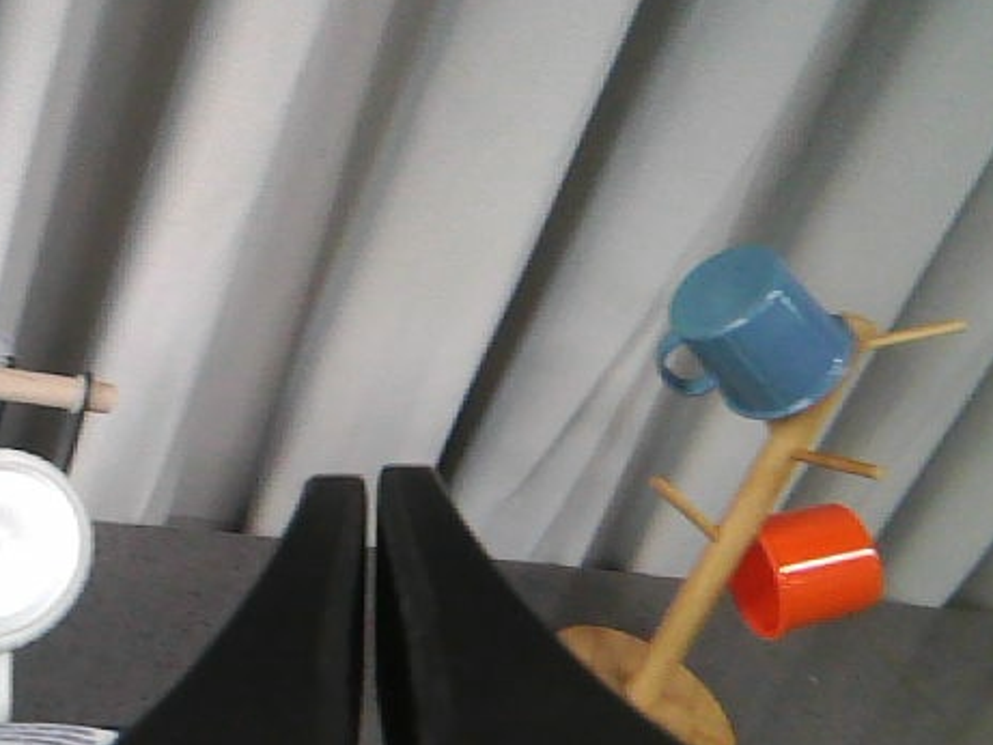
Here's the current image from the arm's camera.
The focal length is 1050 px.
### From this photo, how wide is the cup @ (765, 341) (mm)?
92

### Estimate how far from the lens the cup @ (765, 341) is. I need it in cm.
53.3

